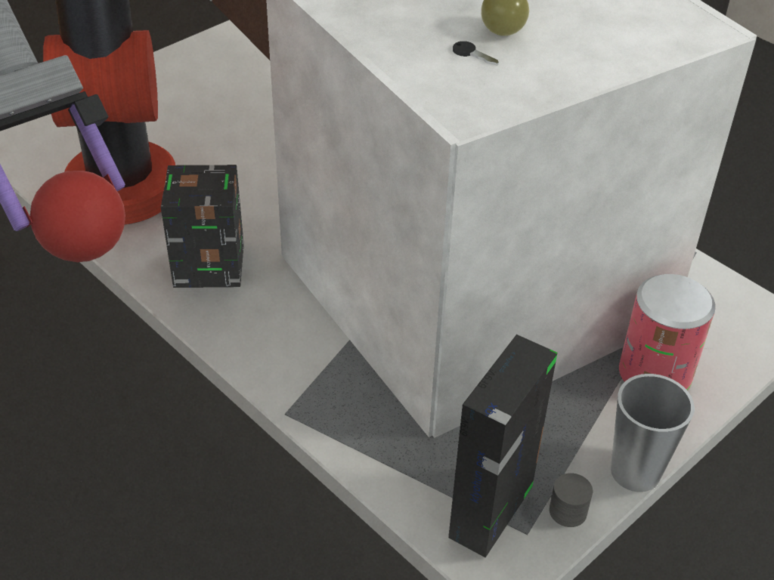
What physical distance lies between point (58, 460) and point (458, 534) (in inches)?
53.21

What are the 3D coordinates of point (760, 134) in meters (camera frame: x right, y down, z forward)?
(1.005, -0.420, 2.947)

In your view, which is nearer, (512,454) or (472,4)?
(512,454)

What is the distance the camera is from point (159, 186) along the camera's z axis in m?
1.27

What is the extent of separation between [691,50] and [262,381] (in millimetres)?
513

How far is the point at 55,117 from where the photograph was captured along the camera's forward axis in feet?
3.86

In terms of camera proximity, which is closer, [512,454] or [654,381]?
[512,454]

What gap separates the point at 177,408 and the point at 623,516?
4.515ft

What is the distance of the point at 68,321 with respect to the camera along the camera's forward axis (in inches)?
93.74

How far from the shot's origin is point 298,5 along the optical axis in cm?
96.0

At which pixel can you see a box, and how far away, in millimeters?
[203,226], 1136 millimeters

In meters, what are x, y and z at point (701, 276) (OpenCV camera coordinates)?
(0.352, -0.016, 1.227)

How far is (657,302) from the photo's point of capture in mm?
1034

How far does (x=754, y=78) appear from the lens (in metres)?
3.15

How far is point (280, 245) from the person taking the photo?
124.9cm

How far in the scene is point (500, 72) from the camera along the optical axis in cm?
88.8

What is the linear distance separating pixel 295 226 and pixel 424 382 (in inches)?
9.86

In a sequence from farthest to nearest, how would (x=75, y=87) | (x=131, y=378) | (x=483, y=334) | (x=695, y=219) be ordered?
(x=131, y=378)
(x=695, y=219)
(x=483, y=334)
(x=75, y=87)
